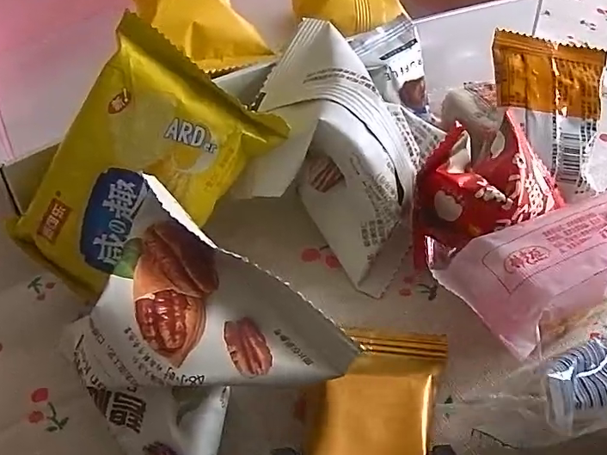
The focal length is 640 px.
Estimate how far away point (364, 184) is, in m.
0.206
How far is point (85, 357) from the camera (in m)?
0.159
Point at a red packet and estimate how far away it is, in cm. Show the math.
Pixel: (460, 205)
Endpoints: (449, 134), (490, 232)
Apparent size = sqrt((490 - 449)^2 + (232 - 134)^2) = 106 px
True size ≈ 3.5 cm
Depth = focal length * true size / apparent size = 640 * 3.5 / 106 = 21.1 cm
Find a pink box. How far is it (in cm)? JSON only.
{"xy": [34, 33], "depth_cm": 32.0}
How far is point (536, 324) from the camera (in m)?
0.179
